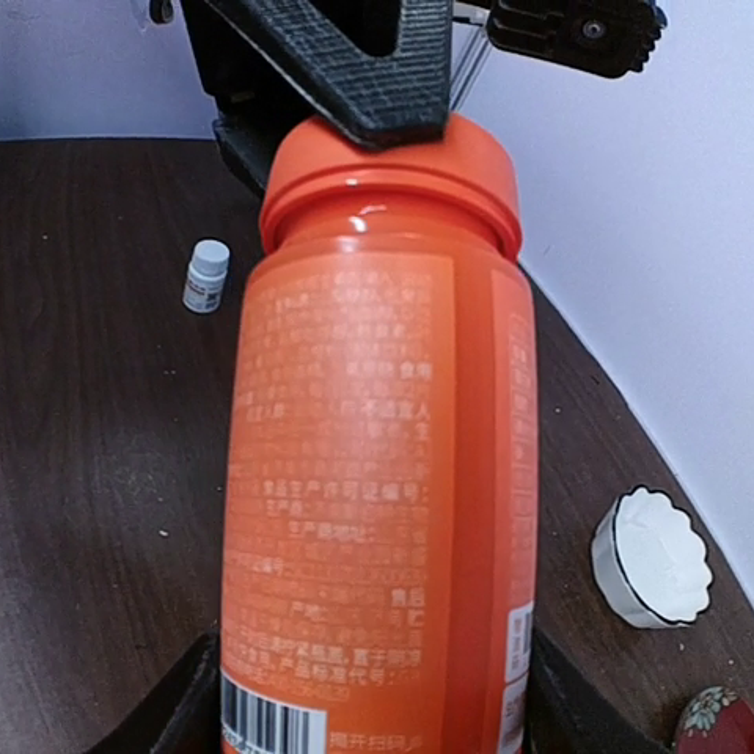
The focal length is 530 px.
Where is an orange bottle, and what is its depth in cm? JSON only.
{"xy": [380, 553], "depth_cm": 6.4}
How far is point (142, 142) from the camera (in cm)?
59.0
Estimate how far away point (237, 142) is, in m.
0.15
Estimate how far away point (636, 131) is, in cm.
56.8
